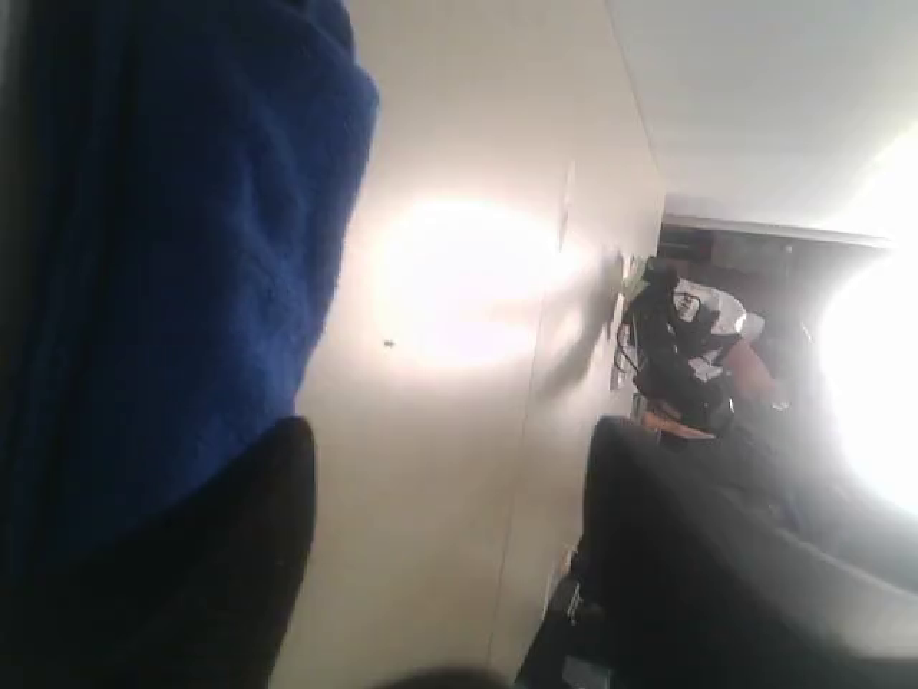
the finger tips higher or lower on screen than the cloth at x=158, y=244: lower
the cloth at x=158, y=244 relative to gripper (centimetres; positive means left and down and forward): (6.2, -3.4, 3.8)
